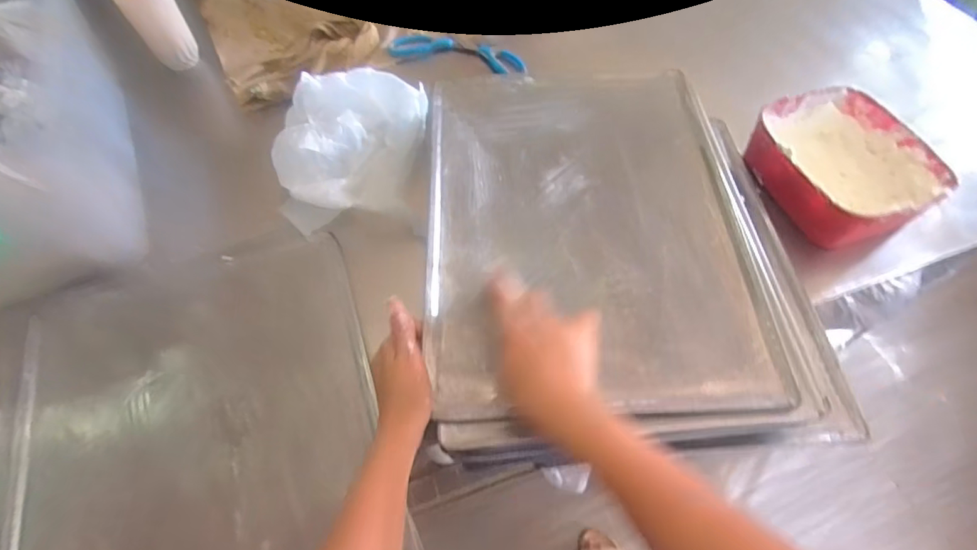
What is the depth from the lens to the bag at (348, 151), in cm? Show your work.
Edges: (307, 73), (307, 235)
True size across the view ≈ 21.0 cm
Size in the image = 235 − 73 = 162 px
Focal length ≈ 500 px
Depth = focal length × true size ÷ size in the image = 500 × 21.0 ÷ 162 = 64.8 cm
